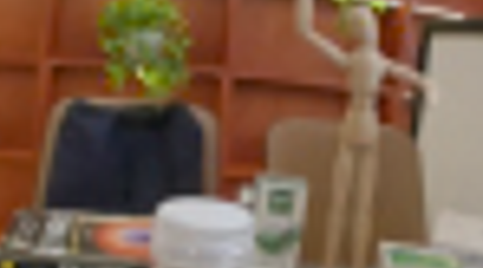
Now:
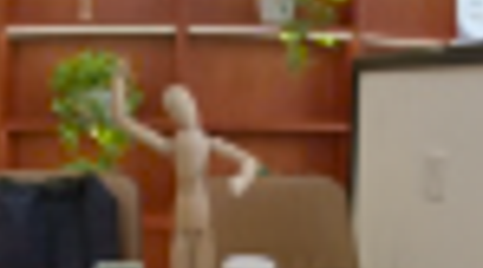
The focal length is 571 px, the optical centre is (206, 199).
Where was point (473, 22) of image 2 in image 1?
out of view
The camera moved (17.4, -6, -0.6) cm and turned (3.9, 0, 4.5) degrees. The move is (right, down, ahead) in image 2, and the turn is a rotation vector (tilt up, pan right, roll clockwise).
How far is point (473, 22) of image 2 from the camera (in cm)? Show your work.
Match in image 1: out of view, so can't triangulate
Depth by eye ≈ 100.5 cm
